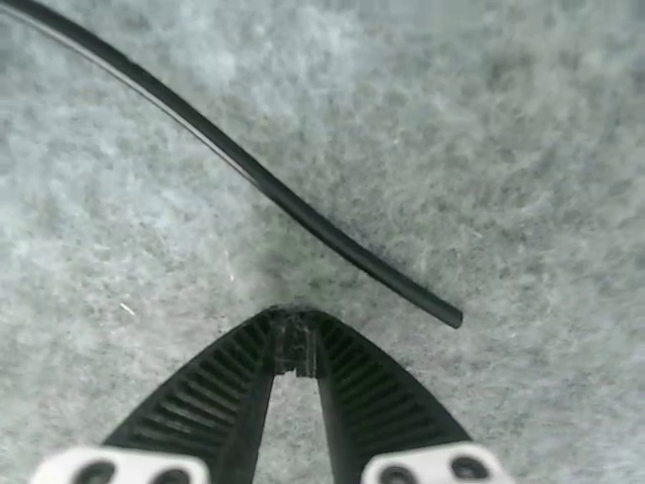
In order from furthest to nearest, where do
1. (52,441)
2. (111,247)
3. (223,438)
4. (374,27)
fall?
(52,441)
(111,247)
(374,27)
(223,438)

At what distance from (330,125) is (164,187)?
0.05 m

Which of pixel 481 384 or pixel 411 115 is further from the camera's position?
pixel 481 384

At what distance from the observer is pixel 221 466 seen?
0.08m

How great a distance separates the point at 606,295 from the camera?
14.3 cm

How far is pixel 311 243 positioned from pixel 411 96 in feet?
0.17

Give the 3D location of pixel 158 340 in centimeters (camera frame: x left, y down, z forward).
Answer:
(5.4, 3.5, 15.4)

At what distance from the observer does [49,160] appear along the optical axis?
0.430 ft

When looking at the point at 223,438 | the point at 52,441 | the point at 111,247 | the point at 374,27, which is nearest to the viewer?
the point at 223,438

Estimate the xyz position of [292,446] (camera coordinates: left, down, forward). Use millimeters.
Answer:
(10, 79, 173)

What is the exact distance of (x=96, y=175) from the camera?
13.2 centimetres

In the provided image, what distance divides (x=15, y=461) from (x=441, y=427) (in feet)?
0.60

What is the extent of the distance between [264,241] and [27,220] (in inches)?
2.82

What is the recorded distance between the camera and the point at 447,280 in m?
0.14

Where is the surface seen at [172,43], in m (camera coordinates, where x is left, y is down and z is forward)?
(0.037, -0.049, 0.116)

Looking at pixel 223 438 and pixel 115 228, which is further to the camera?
pixel 115 228

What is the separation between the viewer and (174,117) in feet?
0.40

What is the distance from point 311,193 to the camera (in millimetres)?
132

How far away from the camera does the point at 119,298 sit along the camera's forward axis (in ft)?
0.49

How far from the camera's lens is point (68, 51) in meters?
0.12

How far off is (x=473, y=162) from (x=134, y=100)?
0.307 ft

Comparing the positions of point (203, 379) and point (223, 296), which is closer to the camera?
point (203, 379)

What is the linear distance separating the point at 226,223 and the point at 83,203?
0.04 meters
